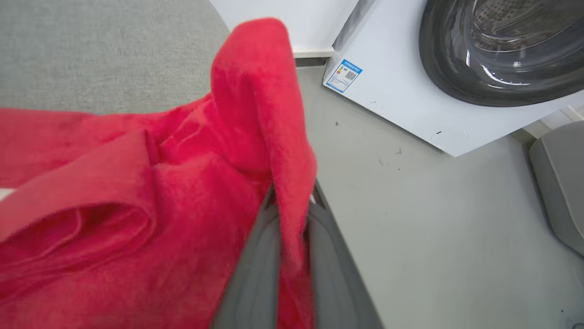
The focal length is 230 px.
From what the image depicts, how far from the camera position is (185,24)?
20.4cm

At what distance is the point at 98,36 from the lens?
0.154m

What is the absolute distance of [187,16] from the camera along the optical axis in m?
0.213

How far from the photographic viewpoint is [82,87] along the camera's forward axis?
5.21 inches

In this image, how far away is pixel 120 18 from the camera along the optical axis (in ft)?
0.563

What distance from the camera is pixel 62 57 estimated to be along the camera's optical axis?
135mm

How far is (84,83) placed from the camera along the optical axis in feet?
0.439

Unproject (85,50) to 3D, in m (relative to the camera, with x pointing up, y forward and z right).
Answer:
(0.074, 0.144, -0.139)

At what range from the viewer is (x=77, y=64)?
137 millimetres

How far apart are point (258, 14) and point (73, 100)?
20.67 inches

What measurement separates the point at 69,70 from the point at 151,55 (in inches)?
2.08

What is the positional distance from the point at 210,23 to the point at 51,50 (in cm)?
13.6

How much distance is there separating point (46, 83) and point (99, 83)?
2.6 cm

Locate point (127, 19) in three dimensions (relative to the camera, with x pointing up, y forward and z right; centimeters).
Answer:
(11.4, 17.5, -13.3)

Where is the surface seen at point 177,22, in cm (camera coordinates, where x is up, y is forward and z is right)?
(12.7, 20.1, -10.4)

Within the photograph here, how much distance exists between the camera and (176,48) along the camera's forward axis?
7.19 inches

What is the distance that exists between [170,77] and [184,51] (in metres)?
0.035
